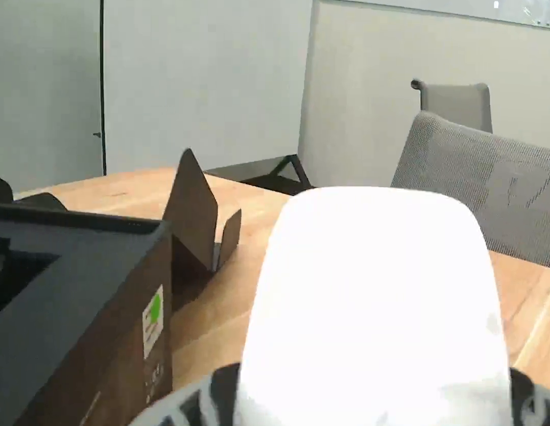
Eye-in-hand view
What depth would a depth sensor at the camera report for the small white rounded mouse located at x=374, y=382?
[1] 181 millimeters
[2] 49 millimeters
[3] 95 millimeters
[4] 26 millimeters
3
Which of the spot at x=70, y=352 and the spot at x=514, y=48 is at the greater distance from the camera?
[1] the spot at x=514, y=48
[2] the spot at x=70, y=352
1
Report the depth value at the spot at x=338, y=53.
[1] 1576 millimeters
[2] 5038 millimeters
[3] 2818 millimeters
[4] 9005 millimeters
3
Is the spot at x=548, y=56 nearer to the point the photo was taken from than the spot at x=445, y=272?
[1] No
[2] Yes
1
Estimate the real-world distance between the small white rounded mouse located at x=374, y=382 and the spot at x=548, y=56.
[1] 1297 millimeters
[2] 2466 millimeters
2
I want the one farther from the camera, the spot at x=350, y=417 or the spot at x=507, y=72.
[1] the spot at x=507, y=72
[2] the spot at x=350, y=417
1
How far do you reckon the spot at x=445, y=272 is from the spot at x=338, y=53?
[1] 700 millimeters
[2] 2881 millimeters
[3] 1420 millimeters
2
